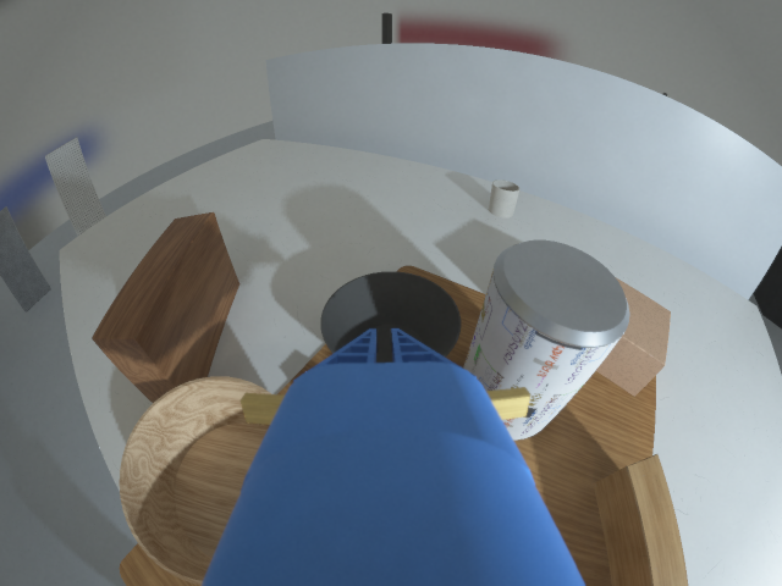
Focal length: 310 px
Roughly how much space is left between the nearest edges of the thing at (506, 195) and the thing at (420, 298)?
~21.8 cm
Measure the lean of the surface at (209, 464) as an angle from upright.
~90°
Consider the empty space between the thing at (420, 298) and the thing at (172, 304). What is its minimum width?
~10.2 cm
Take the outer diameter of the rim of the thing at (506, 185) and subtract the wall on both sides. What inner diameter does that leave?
~3.6 cm
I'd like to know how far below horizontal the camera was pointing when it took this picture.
~43°
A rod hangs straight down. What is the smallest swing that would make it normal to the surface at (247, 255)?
~0°
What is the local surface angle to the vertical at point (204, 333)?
~0°
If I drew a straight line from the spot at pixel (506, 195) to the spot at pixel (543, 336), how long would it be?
~31.3 cm
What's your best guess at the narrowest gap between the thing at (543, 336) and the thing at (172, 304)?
~19.2 cm
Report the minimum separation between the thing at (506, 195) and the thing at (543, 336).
~23.3 cm
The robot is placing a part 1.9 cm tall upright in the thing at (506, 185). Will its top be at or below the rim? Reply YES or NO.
YES
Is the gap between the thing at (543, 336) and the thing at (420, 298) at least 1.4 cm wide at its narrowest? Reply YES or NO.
NO
